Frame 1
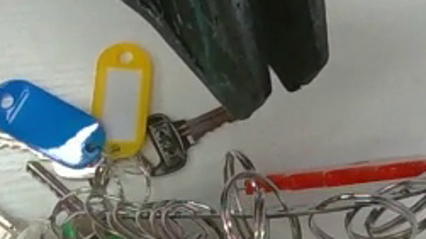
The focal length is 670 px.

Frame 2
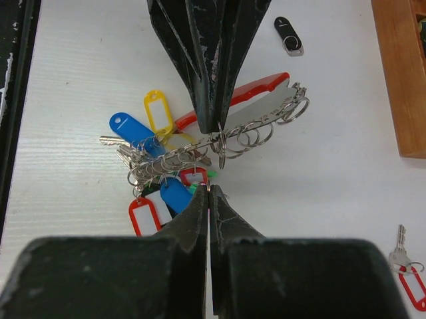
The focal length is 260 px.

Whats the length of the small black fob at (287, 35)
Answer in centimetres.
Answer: Roughly 5 cm
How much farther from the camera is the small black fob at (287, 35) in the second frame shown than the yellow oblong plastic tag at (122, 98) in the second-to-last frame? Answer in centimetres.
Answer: 5 cm
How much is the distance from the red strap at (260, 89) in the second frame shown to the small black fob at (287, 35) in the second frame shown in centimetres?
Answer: Roughly 17 cm
